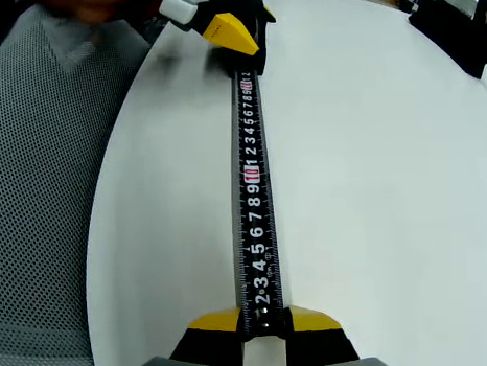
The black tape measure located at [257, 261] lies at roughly 0.124 meters from the camera.
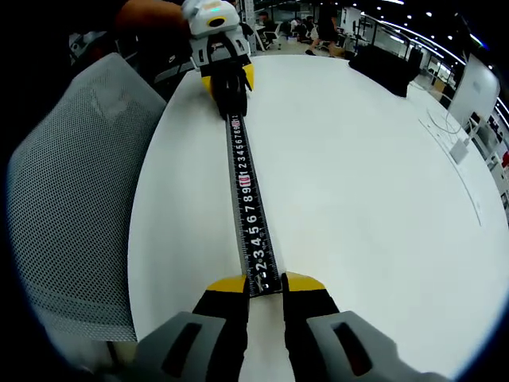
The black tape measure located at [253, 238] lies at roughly 0.133 meters from the camera.
